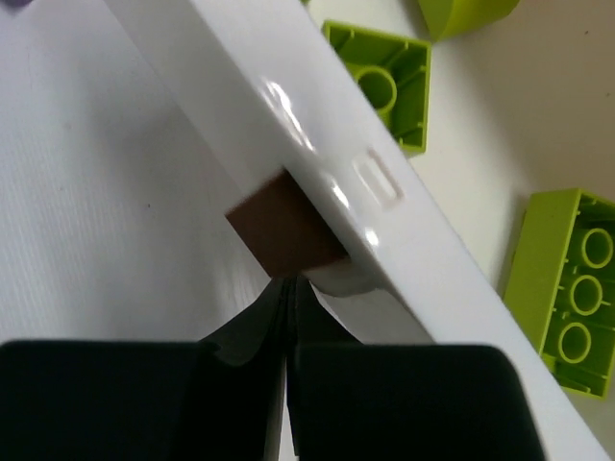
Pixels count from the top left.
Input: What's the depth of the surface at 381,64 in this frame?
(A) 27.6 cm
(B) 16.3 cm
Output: (A) 27.6 cm
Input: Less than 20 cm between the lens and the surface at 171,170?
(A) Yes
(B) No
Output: (B) No
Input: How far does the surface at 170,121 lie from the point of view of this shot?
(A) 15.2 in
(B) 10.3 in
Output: (B) 10.3 in
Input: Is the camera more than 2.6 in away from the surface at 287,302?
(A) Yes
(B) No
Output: (A) Yes
